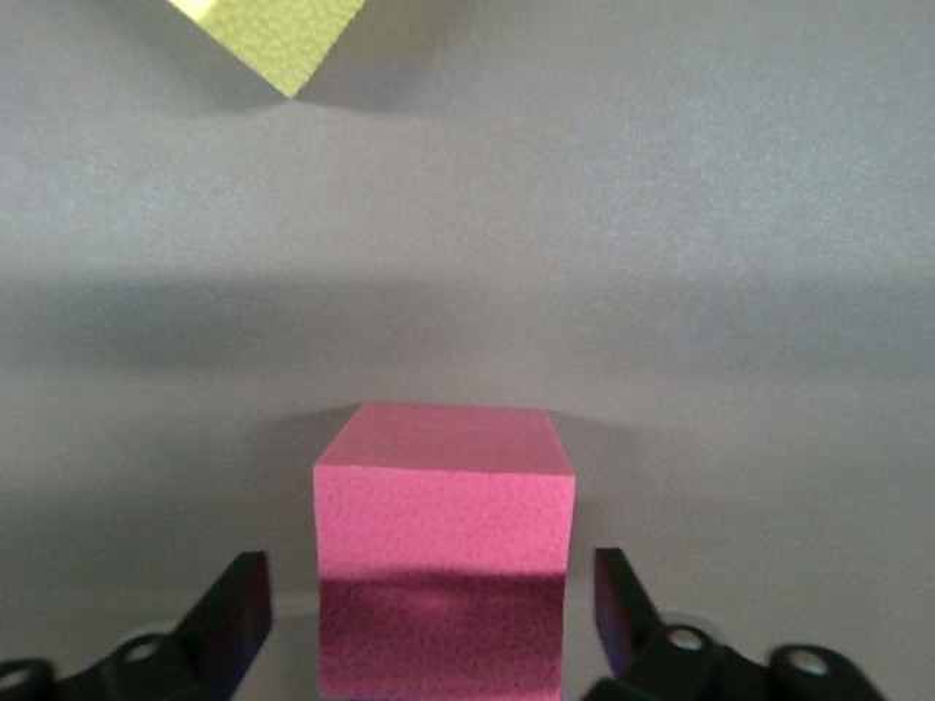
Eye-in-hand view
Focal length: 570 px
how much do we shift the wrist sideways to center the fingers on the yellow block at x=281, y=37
For the yellow block at x=281, y=37: 3.7 centimetres to the left.
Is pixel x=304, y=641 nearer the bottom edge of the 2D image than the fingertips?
Yes.
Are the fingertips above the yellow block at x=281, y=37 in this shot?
No.
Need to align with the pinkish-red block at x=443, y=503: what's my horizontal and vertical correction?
Correction is 0.4 centimetres to the right and 3.2 centimetres up.
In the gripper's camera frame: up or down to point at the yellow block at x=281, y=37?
Shift up, then it points at the yellow block at x=281, y=37.
